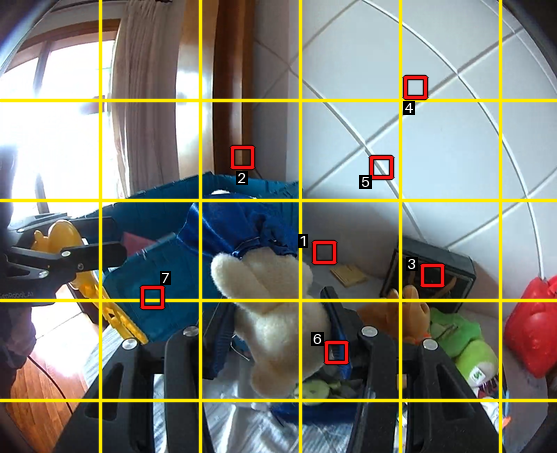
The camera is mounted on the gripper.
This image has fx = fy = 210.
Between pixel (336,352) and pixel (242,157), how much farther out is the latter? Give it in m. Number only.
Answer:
0.698
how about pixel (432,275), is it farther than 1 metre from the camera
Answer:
No.
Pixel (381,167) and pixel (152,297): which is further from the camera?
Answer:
pixel (381,167)
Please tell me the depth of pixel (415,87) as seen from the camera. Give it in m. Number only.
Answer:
0.420
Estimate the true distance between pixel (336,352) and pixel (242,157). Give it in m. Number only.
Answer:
0.797
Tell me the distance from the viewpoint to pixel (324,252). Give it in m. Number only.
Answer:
0.844
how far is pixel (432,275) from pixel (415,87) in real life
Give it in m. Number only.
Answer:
0.559
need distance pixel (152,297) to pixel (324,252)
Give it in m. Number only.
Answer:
0.684
